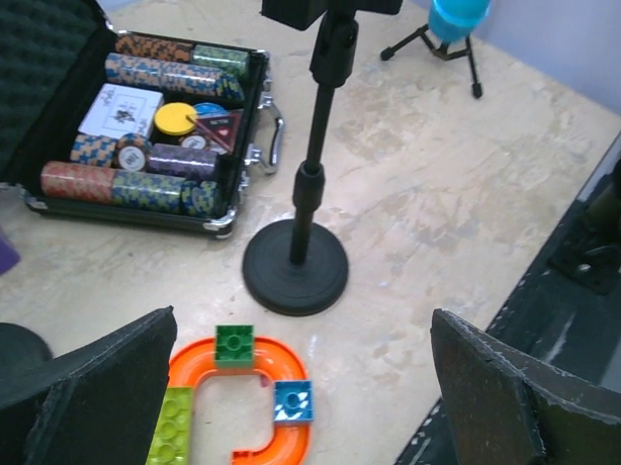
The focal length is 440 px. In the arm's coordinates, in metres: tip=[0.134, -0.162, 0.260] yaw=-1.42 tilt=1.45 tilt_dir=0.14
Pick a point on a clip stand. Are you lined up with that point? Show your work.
Clip stand: at (293, 260)
Going straight down, the gripper lands at: (286, 449)
Gap right in the picture: about -0.001 m
Gap up in the picture: about 0.170 m
Picture right, in the arm's axes = (cos(yaw), sin(yaw)) = (cos(-1.42), sin(-1.42)) = (0.150, -0.989)
Picture up, in the arm's axes = (-sin(yaw), cos(yaw)) = (0.989, 0.150)
Move = gap right * picture right + gap up * picture up = -0.001 * (0.150, -0.989) + 0.170 * (0.989, 0.150) = (0.168, 0.026) m
New position = tip + move = (0.134, -0.162) + (0.168, 0.026) = (0.302, -0.136) m
Distance to move = sqrt(0.168^2 + 0.026^2) = 0.170 m
Lined up (within 0.02 m)? 0.170 >= 0.02, so no
